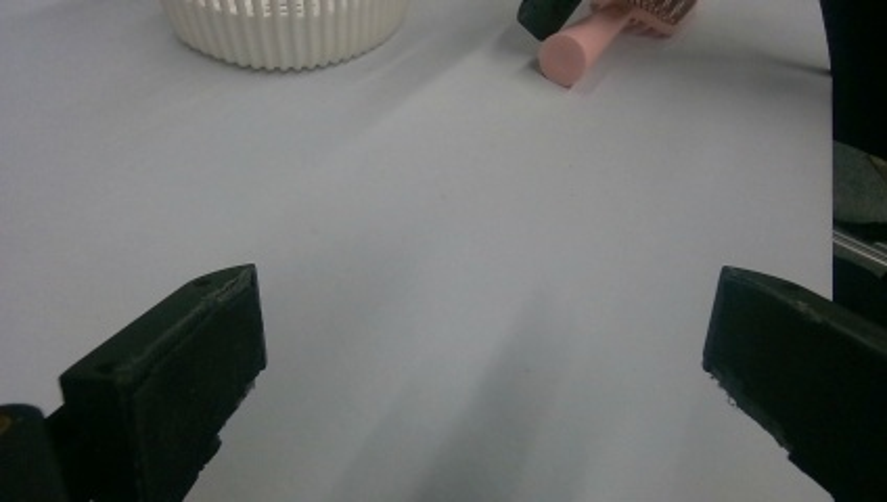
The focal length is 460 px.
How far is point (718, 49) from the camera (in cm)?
35.0
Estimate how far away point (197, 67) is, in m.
0.24
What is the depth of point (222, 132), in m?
0.22
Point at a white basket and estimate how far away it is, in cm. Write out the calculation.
Location: (260, 34)
Edges: (176, 34), (390, 34)
Size in the image = 390 - 176 = 214 px
Physical size ≈ 11.5 cm
Depth = focal length · physical size / size in the image = 460 · 11.5 / 214 = 24.7 cm
